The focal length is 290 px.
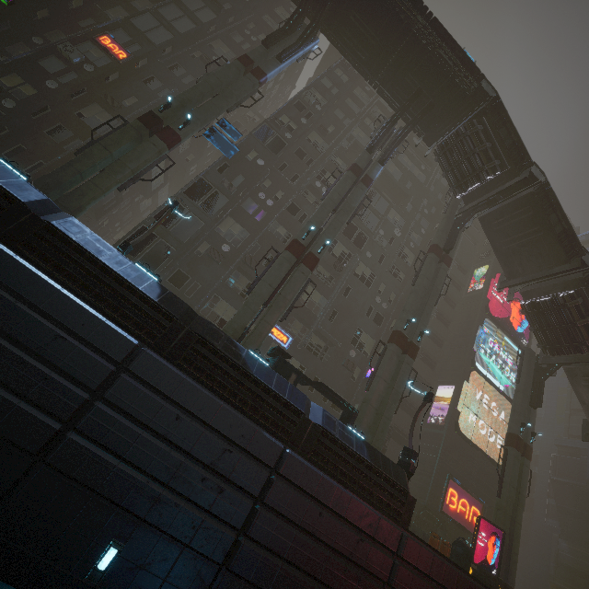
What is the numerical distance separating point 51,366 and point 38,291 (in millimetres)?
2203

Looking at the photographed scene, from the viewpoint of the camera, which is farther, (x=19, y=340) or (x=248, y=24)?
(x=248, y=24)

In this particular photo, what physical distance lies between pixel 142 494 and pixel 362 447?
8.37 meters

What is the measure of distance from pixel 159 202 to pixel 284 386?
35728mm

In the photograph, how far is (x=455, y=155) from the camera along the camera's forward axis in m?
22.5

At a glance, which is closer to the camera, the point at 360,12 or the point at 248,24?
the point at 360,12

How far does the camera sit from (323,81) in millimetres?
32031

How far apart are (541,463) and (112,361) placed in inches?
2515

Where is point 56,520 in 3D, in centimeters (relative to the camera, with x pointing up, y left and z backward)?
(-580, 611, -756)

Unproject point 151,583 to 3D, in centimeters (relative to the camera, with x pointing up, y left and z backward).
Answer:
(-786, 390, -802)

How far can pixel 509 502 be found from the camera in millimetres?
20062

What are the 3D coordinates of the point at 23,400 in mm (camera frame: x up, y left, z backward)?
(-2848, 7262, -7891)

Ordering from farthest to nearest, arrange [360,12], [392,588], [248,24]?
[248,24], [360,12], [392,588]

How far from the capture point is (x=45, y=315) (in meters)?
8.47

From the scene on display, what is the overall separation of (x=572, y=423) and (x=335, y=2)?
63.5m

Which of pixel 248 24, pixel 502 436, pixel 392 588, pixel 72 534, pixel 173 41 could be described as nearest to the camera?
pixel 72 534

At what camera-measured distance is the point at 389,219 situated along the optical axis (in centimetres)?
3300

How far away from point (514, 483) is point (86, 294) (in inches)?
1109

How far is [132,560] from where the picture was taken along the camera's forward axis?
7988 millimetres

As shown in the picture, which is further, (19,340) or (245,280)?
(245,280)

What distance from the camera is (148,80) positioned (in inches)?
976

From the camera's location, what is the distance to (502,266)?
968 inches

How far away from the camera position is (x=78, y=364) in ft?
27.7
